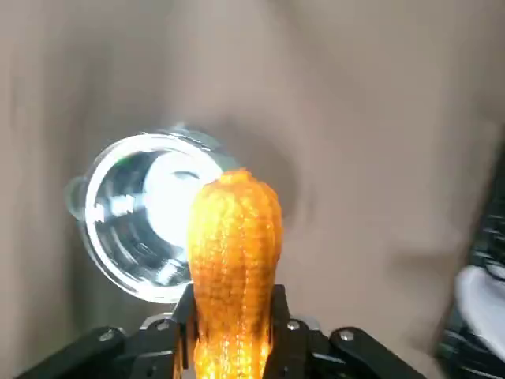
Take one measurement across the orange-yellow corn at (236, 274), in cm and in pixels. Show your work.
Actual size ≈ 3.5 cm
Edges: (191, 274), (274, 274)
Size in the image = 274 - 191 = 83 px
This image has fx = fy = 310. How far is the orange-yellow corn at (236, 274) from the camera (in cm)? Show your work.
Depth = focal length * actual size / size in the image = 310 * 3.5 / 83 = 13.1 cm
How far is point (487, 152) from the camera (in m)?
0.460
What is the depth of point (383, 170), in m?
0.488
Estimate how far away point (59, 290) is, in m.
0.617
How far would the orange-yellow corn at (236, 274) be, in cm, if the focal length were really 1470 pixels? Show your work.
Depth = focal length * actual size / size in the image = 1470 * 3.5 / 83 = 62.0 cm
